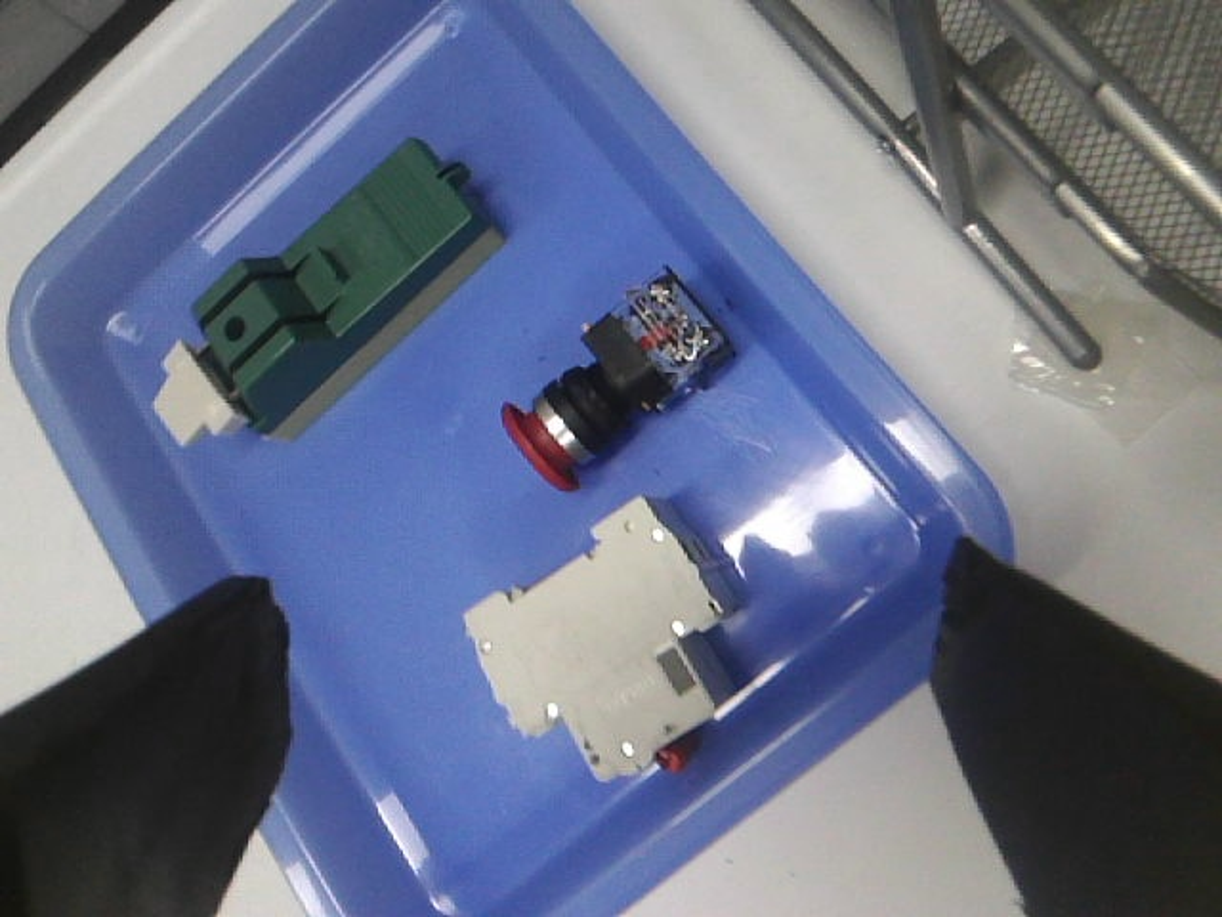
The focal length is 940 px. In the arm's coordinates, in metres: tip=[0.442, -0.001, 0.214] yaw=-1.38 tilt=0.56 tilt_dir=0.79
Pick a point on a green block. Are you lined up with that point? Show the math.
Green block: at (294, 323)
Spot straight below the gripper: (796, 589)
Gap right in the picture: about -0.160 m
Gap up in the picture: about 0.081 m
Picture right, in the arm's axes = (cos(yaw), sin(yaw)) = (cos(-1.38), sin(-1.38)) = (0.190, -0.982)
Picture up, in the arm's axes = (-sin(yaw), cos(yaw)) = (0.982, 0.190)
Move = gap right * picture right + gap up * picture up = -0.160 * (0.190, -0.982) + 0.081 * (0.982, 0.190) = (0.049, 0.173) m
Target = tip + move = (0.442, -0.001) + (0.049, 0.173) = (0.491, 0.172) m
Length of the move = sqrt(0.049^2 + 0.173^2) = 0.180 m
Lined up (within 0.02 m)? 0.180 >= 0.02, so no
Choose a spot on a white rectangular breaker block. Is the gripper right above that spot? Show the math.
White rectangular breaker block: at (600, 650)
Spot straight below the gripper: (796, 589)
Gap right in the picture: about -0.052 m
Gap up in the picture: about -0.018 m
Picture right, in the arm's axes = (cos(yaw), sin(yaw)) = (cos(-1.38), sin(-1.38)) = (0.190, -0.982)
Picture up, in the arm's axes = (-sin(yaw), cos(yaw)) = (0.982, 0.190)
Move = gap right * picture right + gap up * picture up = -0.052 * (0.190, -0.982) + (-0.018) * (0.982, 0.190) = (-0.028, 0.048) m
Target = tip + move = (0.442, -0.001) + (-0.028, 0.048) = (0.414, 0.047) m
Length of the move = sqrt((-0.028)^2 + 0.048^2) = 0.056 m
Lined up (within 0.02 m)? 0.056 >= 0.02, so no
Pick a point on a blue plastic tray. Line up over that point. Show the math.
Blue plastic tray: at (401, 511)
Spot straight below the gripper: (796, 589)
Gap right in the picture: about -0.142 m
Gap up in the picture: about 0.020 m
Picture right, in the arm's axes = (cos(yaw), sin(yaw)) = (cos(-1.38), sin(-1.38)) = (0.190, -0.982)
Picture up, in the arm's axes = (-sin(yaw), cos(yaw)) = (0.982, 0.190)
Move = gap right * picture right + gap up * picture up = -0.142 * (0.190, -0.982) + 0.020 * (0.982, 0.190) = (-0.007, 0.143) m
Target = tip + move = (0.442, -0.001) + (-0.007, 0.143) = (0.435, 0.142) m
Length of the move = sqrt((-0.007)^2 + 0.143^2) = 0.143 m
Already lined up (within 0.02 m)? 0.143 >= 0.02, so no
